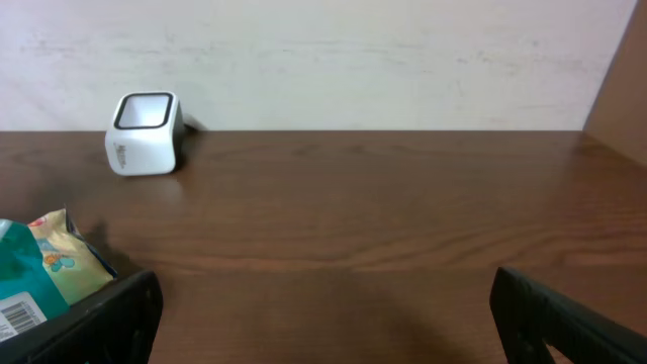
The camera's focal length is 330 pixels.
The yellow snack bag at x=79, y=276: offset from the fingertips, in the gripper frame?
18.5 cm left / 9.8 cm down / 12.1 cm forward
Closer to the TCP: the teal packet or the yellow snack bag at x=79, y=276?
teal packet
